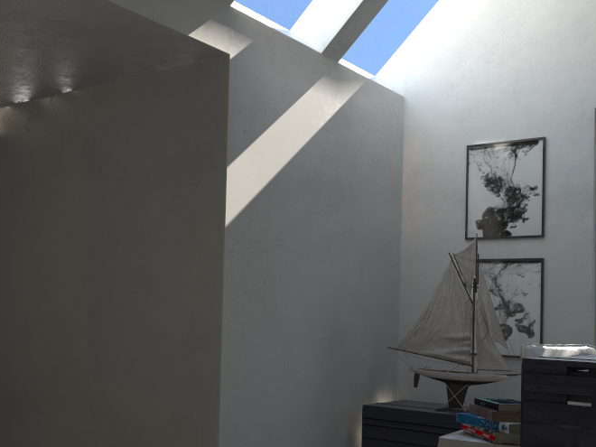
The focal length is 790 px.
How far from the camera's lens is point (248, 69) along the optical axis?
3.94m

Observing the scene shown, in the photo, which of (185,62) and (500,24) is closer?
(185,62)

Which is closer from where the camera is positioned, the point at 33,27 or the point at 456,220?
the point at 33,27

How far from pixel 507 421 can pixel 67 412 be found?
2546mm

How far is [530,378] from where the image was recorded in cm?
231

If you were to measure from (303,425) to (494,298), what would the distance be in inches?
57.0

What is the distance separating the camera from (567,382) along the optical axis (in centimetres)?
225

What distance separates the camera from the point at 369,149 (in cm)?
491

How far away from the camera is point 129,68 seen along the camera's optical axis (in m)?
4.04

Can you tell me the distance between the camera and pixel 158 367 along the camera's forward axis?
3860 millimetres

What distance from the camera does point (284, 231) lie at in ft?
13.5

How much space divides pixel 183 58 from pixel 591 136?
91.7 inches

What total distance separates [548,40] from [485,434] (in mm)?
2912

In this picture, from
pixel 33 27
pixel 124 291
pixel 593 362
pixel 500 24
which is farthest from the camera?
pixel 500 24

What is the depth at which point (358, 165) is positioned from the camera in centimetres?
479

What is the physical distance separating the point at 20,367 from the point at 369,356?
2091 mm

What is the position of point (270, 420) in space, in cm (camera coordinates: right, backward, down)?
(-15, -393, 100)

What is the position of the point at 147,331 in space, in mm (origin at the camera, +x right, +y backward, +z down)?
(-766, -3928, 548)

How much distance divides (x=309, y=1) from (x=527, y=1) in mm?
8667

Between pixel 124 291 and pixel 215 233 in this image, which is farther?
pixel 124 291

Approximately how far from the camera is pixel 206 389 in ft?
12.0

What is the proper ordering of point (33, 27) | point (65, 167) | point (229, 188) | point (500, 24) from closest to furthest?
point (33, 27) < point (229, 188) < point (65, 167) < point (500, 24)

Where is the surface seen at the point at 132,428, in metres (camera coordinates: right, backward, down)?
(-0.86, -3.92, 1.05)
